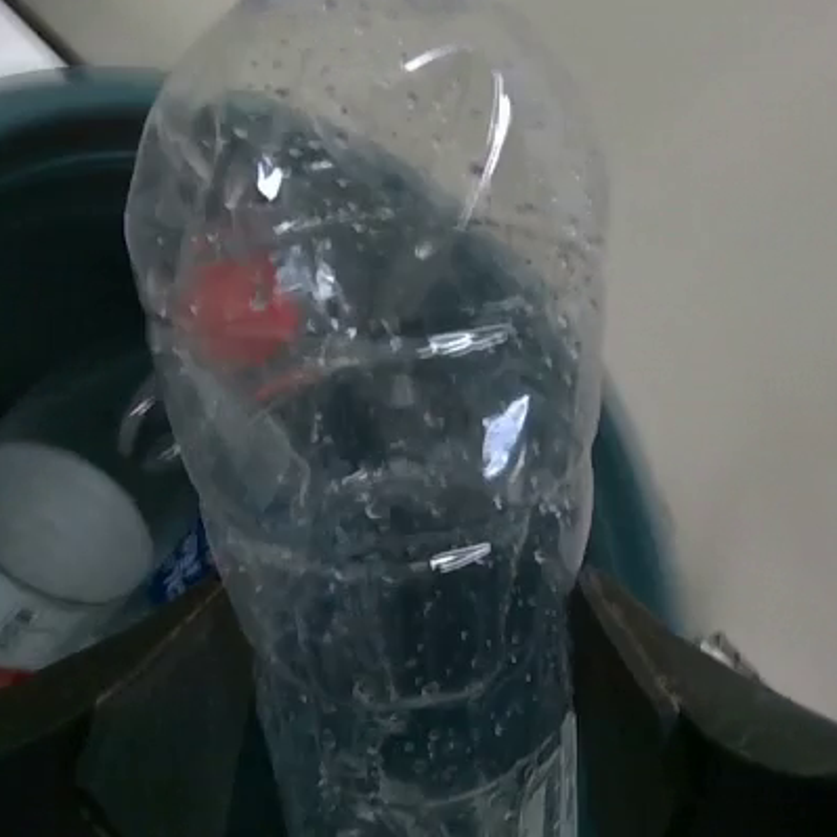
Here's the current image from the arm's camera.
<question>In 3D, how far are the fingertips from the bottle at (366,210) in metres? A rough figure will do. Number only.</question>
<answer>0.06</answer>
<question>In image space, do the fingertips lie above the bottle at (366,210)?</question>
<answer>no</answer>
